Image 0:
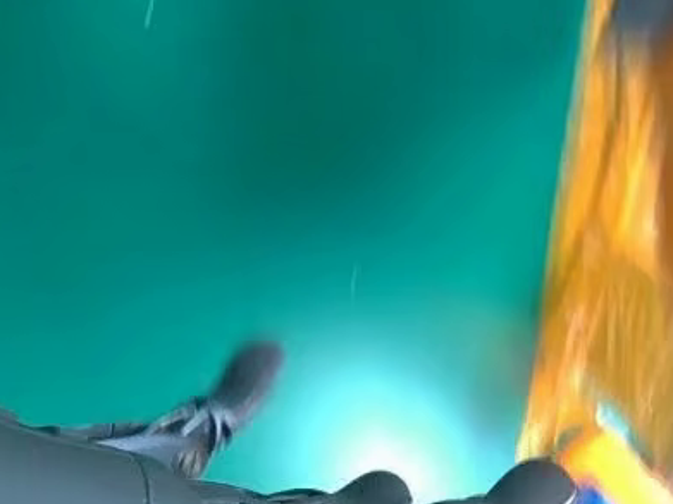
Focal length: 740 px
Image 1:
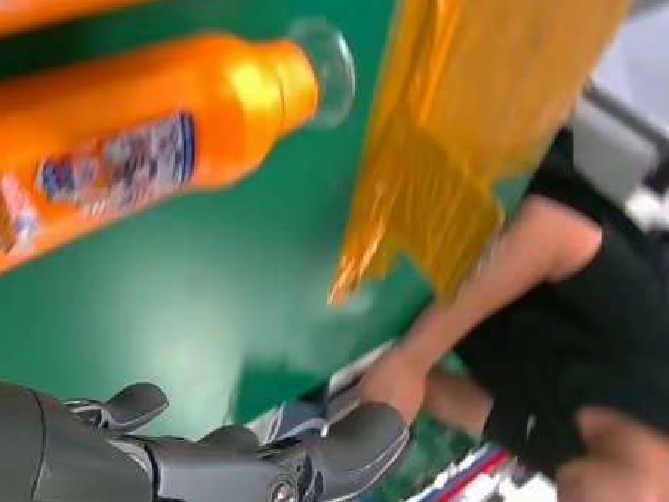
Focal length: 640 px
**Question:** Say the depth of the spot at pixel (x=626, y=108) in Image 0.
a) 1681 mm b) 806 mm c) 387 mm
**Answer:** c)

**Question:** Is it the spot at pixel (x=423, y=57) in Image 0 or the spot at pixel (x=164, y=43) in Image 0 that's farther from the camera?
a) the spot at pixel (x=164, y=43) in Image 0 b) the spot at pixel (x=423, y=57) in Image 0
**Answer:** b)

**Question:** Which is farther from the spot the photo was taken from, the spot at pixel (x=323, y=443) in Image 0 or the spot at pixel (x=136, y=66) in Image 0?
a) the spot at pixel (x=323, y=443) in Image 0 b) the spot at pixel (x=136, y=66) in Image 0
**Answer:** a)

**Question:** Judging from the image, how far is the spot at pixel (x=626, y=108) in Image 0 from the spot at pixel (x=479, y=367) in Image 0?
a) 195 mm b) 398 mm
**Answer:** a)

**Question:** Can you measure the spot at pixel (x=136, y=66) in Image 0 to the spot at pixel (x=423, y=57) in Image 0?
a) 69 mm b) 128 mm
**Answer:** b)

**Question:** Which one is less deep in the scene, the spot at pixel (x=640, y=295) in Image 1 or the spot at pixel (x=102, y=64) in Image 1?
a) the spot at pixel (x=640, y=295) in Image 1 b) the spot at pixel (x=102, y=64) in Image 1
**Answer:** b)

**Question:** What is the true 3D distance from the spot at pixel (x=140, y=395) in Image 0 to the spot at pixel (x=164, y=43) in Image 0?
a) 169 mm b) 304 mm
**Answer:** a)

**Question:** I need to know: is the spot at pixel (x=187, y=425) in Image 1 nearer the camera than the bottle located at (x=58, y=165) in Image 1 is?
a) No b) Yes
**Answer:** a)

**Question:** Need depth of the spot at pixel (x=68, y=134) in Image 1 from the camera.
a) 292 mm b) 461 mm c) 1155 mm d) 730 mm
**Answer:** a)

